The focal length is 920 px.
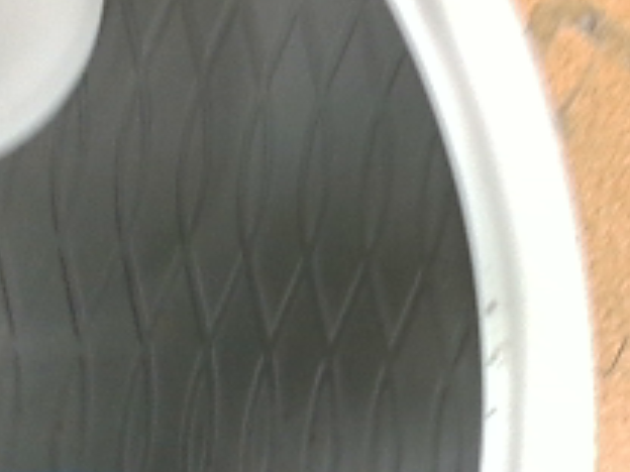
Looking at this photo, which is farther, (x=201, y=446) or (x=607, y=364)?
(x=607, y=364)

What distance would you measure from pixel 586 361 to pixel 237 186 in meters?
0.063

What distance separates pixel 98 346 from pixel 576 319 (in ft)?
0.249

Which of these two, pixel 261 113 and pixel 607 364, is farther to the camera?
pixel 607 364

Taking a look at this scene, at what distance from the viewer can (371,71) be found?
155 millimetres

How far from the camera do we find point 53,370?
14.9 cm

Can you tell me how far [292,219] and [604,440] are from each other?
0.725ft

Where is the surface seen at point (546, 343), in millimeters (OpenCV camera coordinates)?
(36, 17, 144)

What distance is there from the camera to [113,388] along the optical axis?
149mm

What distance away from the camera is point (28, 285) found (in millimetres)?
150

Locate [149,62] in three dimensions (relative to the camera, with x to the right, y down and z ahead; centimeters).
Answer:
(-2.7, -2.8, 15.4)

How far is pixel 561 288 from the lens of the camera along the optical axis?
143mm

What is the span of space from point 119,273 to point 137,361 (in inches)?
0.57

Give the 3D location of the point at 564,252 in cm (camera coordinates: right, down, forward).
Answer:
(3.9, 0.3, 14.4)

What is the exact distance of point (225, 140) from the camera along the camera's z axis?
0.154 metres

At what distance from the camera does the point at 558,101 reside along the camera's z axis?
0.344 m

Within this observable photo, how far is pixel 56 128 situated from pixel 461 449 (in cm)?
8.4

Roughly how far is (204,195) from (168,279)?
0.049 feet

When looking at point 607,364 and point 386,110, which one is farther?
point 607,364

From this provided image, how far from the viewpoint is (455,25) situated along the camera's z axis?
149 mm

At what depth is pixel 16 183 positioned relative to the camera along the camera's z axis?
0.495 ft
